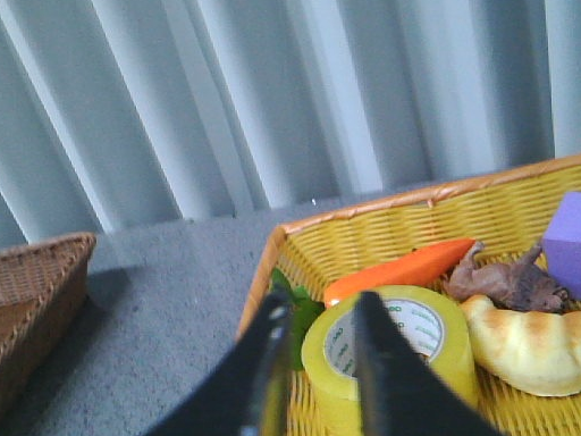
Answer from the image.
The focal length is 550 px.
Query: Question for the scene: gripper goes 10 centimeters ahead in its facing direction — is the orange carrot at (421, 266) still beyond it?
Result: Yes
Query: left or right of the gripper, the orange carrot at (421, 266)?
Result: right
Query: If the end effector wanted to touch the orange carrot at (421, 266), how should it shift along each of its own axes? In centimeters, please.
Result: right 9.0, down 15.6, forward 30.4
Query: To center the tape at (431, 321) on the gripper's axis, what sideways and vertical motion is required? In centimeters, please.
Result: right 8.0, down 15.0
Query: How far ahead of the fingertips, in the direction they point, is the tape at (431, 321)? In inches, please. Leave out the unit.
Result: 8.6
